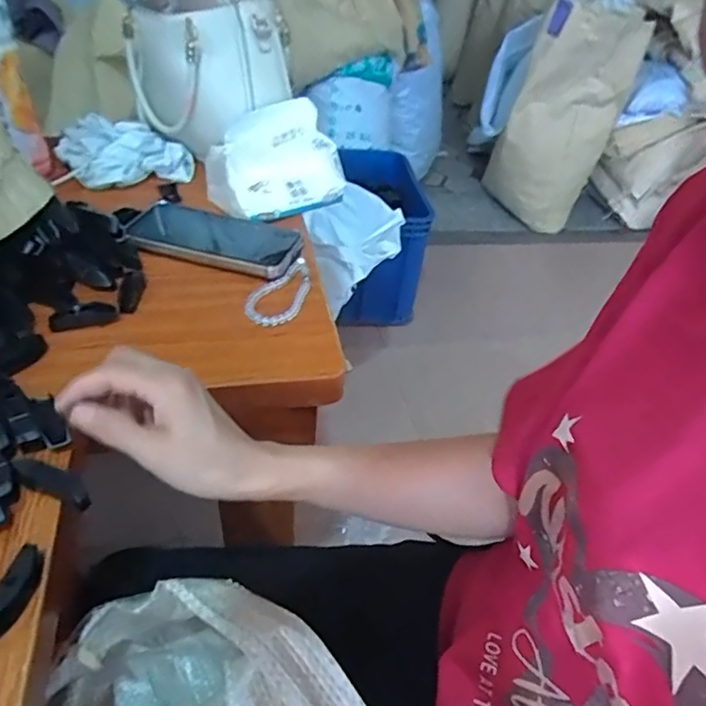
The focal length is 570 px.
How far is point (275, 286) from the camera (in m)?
0.53
